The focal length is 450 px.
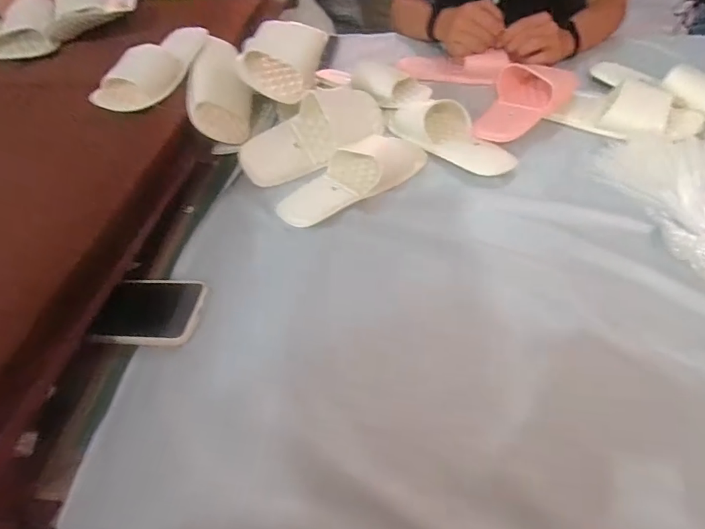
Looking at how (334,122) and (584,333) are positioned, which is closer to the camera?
(584,333)

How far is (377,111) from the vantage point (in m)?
0.708

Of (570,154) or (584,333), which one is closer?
(584,333)

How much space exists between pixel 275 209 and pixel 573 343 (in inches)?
15.16

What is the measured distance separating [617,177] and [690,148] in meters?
0.115

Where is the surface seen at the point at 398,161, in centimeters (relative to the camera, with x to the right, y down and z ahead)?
(6.5, -14.5, 63.2)

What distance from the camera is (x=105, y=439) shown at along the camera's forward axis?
0.413 metres

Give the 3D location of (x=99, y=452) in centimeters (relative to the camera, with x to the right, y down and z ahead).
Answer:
(-22.9, 17.0, 40.7)

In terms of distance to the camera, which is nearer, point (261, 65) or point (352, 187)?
point (352, 187)

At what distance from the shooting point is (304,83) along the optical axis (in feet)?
2.212

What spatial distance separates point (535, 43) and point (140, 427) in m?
0.782

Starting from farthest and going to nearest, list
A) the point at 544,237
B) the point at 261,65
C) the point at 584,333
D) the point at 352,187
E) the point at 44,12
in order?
the point at 44,12
the point at 261,65
the point at 352,187
the point at 544,237
the point at 584,333

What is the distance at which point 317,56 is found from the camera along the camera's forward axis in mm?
735

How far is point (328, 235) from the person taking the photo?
566 millimetres

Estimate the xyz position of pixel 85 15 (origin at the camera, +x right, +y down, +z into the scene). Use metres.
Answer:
(-0.477, -0.444, 0.802)

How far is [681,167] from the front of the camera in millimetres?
591

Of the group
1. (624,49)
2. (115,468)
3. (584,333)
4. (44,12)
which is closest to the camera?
(115,468)

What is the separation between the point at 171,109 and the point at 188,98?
2.9 cm

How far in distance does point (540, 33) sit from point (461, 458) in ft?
2.221

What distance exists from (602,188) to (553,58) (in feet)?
0.939

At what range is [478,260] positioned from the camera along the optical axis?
21.80 inches

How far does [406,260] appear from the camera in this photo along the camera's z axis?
55.9 centimetres

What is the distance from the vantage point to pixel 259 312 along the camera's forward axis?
496 mm
